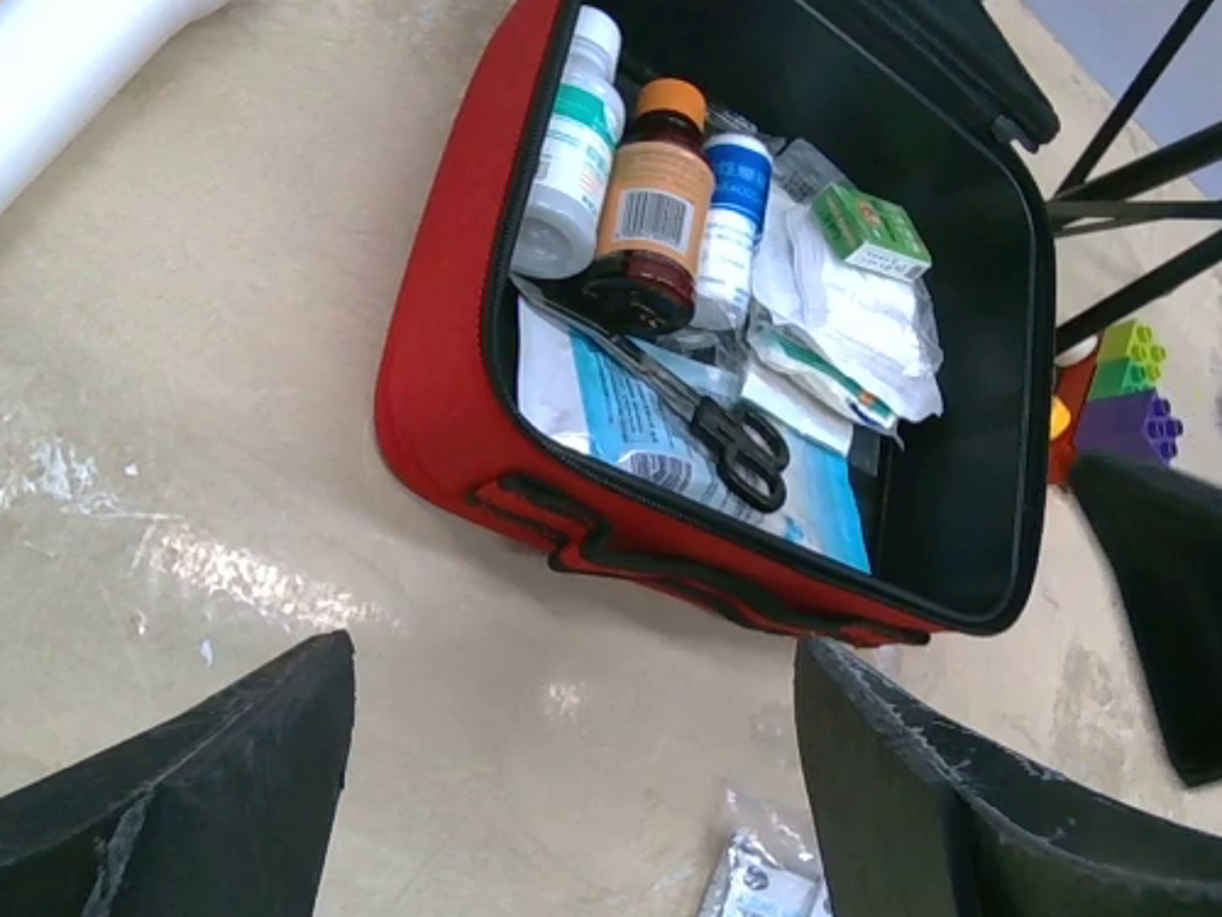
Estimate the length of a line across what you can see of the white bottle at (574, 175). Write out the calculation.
Physical span ≈ 10.1 cm
Edges: (547, 276), (615, 28)
Span in pixels = √((615 − 547)² + (276 − 28)²) = 257 px
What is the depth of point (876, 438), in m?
0.445
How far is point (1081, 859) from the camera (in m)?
0.067
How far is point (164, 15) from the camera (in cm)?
28.1
